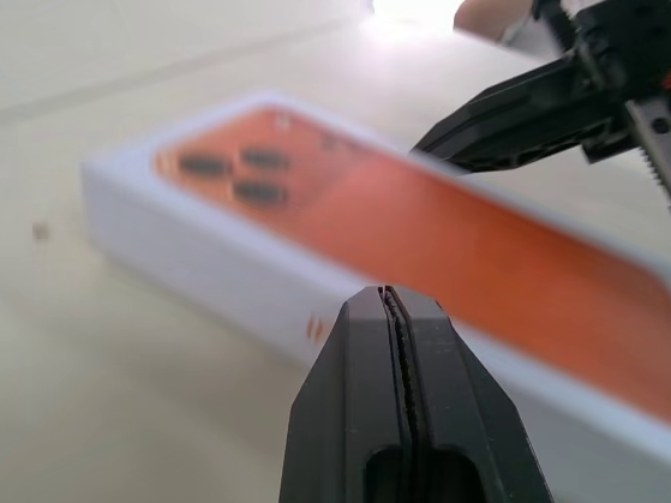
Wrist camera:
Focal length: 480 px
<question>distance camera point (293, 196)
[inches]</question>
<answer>Approximately 5.6 in</answer>
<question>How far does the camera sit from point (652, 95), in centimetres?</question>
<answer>Approximately 15.9 cm</answer>
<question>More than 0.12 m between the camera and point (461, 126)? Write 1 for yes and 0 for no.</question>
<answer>1</answer>
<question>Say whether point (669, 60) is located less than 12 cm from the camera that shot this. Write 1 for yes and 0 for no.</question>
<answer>0</answer>
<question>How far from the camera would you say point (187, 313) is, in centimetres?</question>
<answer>Approximately 14.3 cm</answer>
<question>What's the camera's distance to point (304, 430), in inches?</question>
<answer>Approximately 2.4 in</answer>
